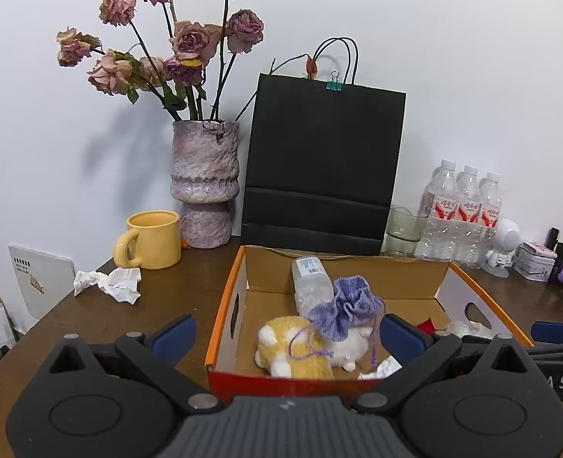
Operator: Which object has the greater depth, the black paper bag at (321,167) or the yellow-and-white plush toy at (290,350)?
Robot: black paper bag
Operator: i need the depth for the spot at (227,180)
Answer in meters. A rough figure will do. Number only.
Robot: 0.51
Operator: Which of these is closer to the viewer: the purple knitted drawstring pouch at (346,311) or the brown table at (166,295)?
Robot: purple knitted drawstring pouch
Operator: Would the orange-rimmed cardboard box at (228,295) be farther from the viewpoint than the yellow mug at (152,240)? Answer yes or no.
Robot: no
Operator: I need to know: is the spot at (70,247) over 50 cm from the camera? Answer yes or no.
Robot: yes
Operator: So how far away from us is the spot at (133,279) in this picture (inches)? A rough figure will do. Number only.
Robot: 15
